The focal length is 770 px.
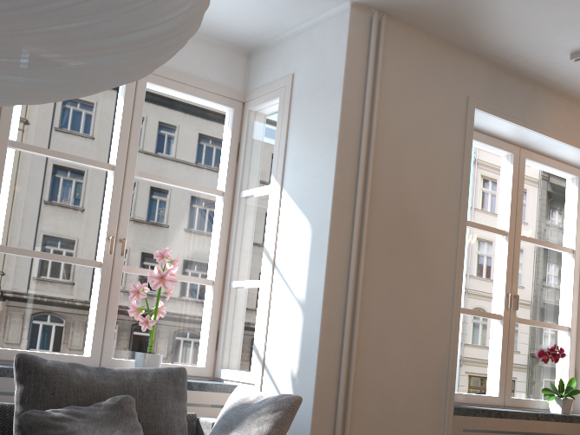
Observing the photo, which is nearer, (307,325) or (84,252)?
(307,325)

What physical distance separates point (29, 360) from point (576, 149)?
141 inches

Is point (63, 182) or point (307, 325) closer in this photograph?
point (307, 325)

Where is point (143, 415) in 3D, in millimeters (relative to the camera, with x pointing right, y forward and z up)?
(-646, 3323, -873)

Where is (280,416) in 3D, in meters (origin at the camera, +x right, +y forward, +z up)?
(-0.04, 3.03, -0.80)

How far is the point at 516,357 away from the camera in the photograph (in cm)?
4835

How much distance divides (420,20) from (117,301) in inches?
85.6

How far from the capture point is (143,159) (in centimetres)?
5422

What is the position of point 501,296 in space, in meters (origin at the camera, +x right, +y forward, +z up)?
(4.23, 15.40, -1.59)

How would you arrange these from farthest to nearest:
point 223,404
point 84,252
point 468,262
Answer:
point 84,252 → point 468,262 → point 223,404

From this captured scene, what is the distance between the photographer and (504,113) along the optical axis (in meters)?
4.55

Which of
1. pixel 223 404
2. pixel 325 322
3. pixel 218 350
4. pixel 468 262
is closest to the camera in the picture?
pixel 325 322

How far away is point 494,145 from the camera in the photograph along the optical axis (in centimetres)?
486

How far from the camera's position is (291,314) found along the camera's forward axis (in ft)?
12.7

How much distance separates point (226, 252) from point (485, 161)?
48.3 m

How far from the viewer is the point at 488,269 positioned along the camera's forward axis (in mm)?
49283

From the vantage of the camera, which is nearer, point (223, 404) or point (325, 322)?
point (325, 322)

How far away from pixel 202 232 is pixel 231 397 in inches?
2010

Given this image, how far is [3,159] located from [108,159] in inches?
2024

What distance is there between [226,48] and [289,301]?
165 centimetres

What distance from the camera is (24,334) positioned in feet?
166

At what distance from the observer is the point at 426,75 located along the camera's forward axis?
13.9 ft

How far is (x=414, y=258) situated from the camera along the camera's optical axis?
405 cm
